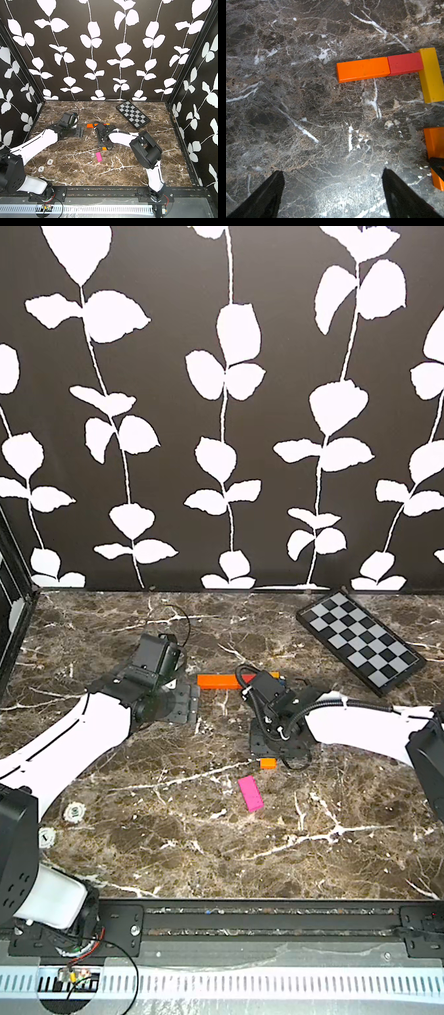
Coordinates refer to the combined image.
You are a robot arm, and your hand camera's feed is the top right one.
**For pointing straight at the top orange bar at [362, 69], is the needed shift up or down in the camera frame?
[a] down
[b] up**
[b] up

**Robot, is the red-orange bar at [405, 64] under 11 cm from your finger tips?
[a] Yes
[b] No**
[b] No

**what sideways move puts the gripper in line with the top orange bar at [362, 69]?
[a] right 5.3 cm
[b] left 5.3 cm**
[a] right 5.3 cm

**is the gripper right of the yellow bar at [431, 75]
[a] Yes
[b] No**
[b] No

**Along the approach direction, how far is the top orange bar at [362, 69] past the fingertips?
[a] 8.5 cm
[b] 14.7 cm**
[b] 14.7 cm

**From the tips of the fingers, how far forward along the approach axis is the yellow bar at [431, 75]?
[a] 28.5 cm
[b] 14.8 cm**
[b] 14.8 cm

